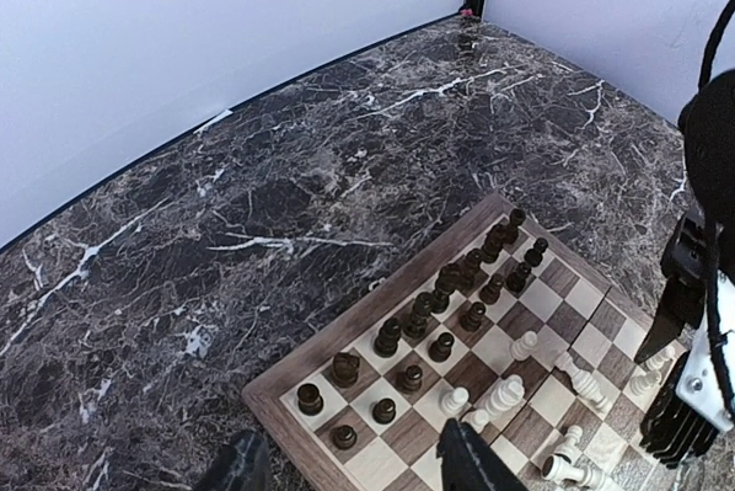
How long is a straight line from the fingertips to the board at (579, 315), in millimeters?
284 millimeters in a straight line.

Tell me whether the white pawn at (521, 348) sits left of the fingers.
No.

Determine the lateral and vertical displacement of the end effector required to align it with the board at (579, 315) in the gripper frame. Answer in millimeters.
Go 187 millimeters to the right and 106 millimeters down.

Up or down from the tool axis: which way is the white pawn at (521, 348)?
Move down.

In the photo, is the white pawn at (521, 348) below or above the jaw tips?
In the photo, the white pawn at (521, 348) is above the jaw tips.

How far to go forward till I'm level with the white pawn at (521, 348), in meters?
About 0.155 meters along the axis.

